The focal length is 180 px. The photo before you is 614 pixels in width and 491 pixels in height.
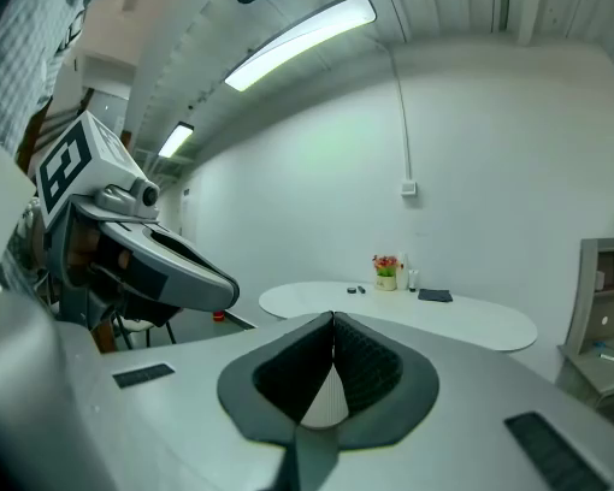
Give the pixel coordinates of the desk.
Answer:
(399, 315)

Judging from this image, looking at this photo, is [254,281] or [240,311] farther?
[240,311]

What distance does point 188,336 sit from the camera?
1.769 metres

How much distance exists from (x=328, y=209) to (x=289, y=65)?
1458 millimetres

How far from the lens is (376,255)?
1.012 metres

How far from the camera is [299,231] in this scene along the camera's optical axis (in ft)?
4.730

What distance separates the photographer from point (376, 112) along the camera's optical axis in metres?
0.993

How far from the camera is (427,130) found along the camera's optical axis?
79.8 centimetres

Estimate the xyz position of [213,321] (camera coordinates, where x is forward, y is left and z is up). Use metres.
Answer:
(2.183, 1.196, -0.972)

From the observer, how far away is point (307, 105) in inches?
54.40

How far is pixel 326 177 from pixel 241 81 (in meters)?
1.077

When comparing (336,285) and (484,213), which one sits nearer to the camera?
(484,213)

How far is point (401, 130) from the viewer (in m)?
0.899

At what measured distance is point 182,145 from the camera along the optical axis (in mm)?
2858

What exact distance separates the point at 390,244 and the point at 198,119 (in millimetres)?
2999

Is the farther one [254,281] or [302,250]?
[254,281]

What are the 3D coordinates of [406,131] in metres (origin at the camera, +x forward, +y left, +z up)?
(0.882, -0.597, 0.703)

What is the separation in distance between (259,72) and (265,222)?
1.260 m
